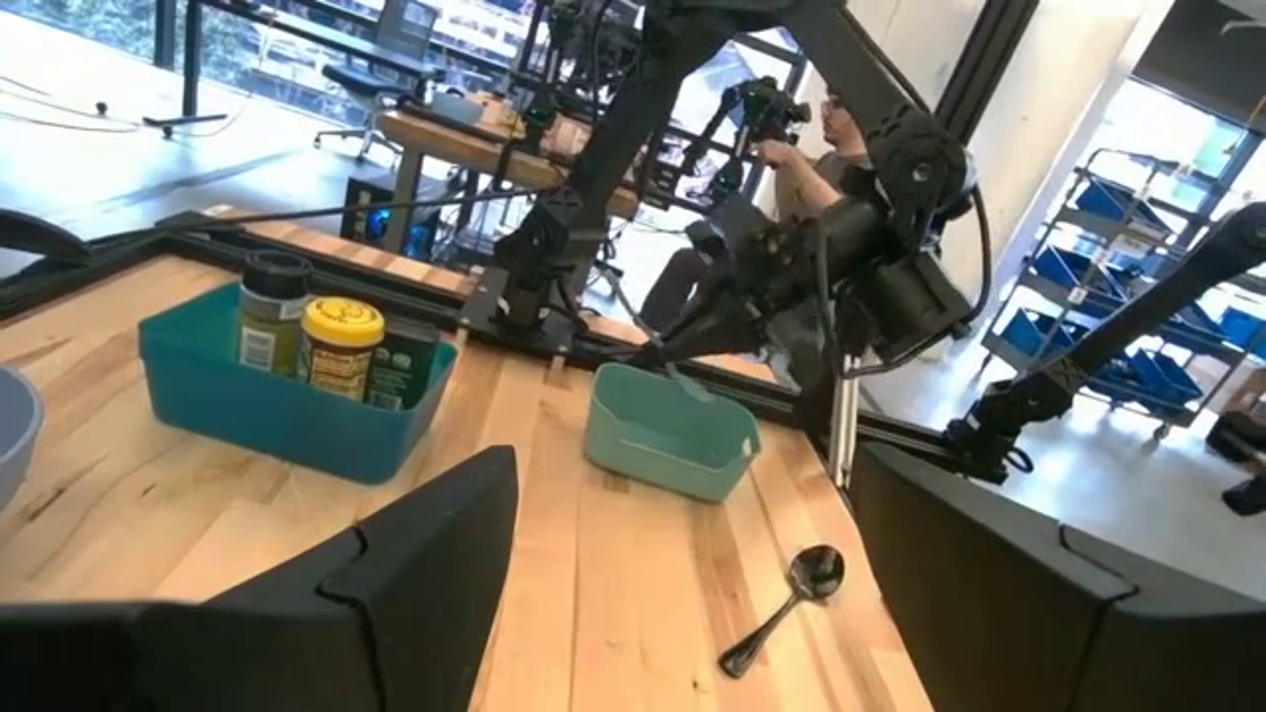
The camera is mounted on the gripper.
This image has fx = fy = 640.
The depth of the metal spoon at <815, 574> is 50.3 cm.
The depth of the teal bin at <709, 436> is 63.7 cm.
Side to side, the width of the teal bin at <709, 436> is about 14.8 cm.
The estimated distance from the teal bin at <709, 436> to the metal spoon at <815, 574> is 17.8 cm.
